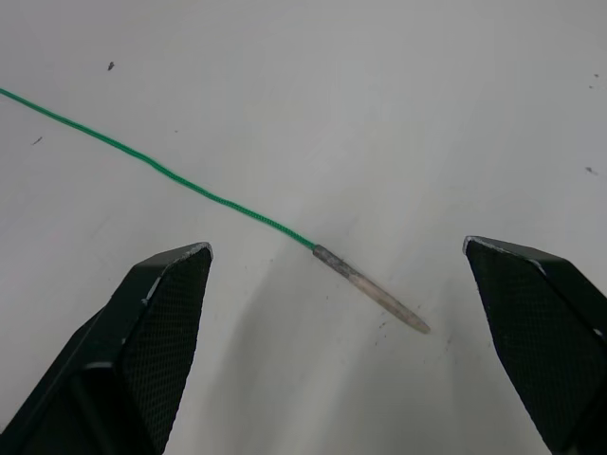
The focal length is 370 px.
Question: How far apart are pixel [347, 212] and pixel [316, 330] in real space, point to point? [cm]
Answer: ~5.3 cm

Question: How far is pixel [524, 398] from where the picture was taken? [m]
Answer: ~0.077 m

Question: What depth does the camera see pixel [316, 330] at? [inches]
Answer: ~5.5 in

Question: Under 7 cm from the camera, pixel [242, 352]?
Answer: no

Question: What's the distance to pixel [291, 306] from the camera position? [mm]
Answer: ~145 mm

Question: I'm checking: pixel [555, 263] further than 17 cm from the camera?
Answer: no

